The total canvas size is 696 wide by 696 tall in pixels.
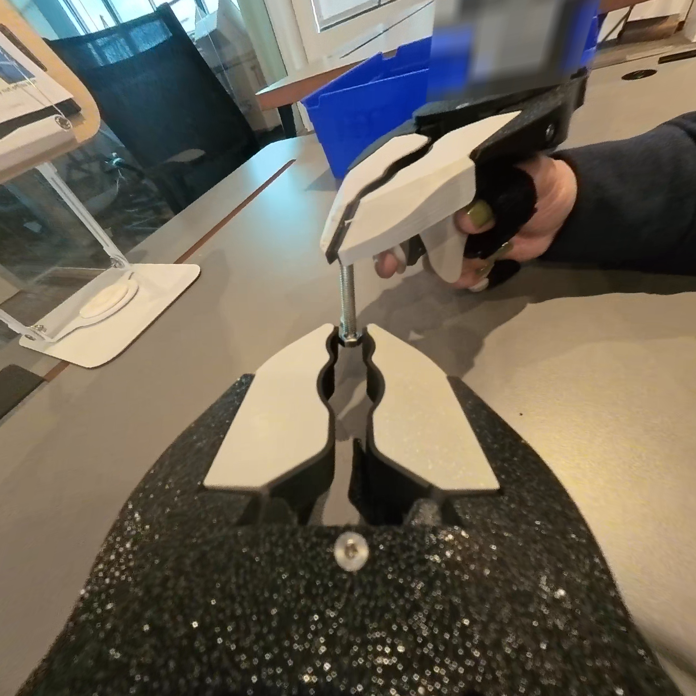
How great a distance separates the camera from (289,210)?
42.6cm

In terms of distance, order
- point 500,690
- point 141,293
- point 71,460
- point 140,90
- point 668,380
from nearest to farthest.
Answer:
point 500,690 < point 668,380 < point 71,460 < point 141,293 < point 140,90

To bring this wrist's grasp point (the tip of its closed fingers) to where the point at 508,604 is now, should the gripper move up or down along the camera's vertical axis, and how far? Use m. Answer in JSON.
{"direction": "down", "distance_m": 0.048}

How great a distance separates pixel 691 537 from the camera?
4.35 inches

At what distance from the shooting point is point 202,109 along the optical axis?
3.419 feet

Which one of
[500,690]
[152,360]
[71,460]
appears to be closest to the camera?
[500,690]

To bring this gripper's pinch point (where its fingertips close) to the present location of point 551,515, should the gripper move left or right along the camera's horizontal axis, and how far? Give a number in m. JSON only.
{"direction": "right", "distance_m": 0.040}

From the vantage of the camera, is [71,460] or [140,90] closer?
[71,460]

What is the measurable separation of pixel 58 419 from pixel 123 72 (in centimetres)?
117.5

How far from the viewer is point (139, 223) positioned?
271.7cm

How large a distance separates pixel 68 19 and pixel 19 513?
6.499 m

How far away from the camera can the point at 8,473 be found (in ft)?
0.766

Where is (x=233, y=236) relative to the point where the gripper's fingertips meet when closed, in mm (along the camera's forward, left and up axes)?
(276, 165, 151)

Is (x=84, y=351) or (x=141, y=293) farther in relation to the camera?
(x=141, y=293)

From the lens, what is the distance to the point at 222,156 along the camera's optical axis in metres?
1.091

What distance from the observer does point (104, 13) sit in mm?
3693

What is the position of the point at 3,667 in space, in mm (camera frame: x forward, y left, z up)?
(146, 172, -160)

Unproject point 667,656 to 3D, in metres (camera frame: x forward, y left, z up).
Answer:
(0.095, -0.104, -0.101)

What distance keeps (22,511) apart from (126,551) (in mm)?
256

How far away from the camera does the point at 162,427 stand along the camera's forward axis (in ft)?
0.727

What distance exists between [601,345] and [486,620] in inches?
7.19

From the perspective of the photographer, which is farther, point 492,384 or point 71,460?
point 71,460

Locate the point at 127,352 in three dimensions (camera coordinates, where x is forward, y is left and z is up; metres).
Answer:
(0.301, 0.228, -0.005)

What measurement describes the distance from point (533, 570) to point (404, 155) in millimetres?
149

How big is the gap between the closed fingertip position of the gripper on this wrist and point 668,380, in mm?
163

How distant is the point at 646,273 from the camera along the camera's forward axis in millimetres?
191

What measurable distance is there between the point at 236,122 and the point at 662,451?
1.470 metres
